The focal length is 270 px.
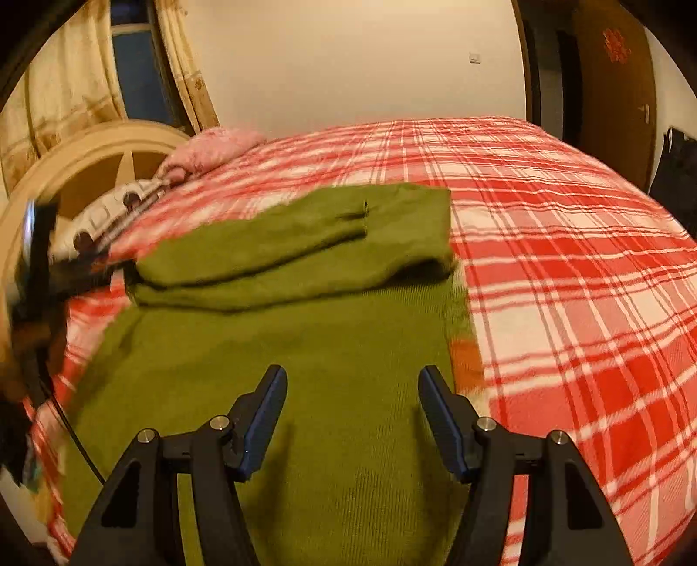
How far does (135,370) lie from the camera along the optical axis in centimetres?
18.4

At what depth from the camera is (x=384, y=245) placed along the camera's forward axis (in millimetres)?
224

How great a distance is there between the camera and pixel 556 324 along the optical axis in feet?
0.490

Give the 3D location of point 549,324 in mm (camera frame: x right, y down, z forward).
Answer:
(139, 17, 151)

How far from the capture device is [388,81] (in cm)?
137.0

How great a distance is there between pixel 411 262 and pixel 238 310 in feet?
0.497

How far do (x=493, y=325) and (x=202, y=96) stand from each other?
202.6 centimetres

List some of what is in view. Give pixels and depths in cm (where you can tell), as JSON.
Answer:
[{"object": "brown door", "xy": [610, 87]}, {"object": "olive-green knitted sweater", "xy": [305, 348], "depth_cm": 17.6}, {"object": "pink pillow", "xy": [214, 148], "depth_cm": 96.8}, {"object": "cream headboard", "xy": [87, 148]}, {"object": "sleeve", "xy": [270, 244], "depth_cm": 28.2}, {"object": "white patterned pillow", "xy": [109, 209]}]

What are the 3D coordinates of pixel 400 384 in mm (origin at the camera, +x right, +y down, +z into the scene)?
(28, 48, 144)

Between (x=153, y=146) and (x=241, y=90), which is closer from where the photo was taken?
(x=153, y=146)

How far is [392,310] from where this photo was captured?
0.185 metres

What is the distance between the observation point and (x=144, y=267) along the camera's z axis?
0.854ft

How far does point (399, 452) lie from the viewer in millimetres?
115

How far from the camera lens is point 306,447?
0.125m

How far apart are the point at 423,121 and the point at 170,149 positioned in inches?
54.10

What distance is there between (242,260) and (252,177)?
0.444m

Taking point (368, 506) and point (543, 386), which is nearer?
point (368, 506)

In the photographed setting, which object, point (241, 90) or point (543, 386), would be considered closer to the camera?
point (543, 386)
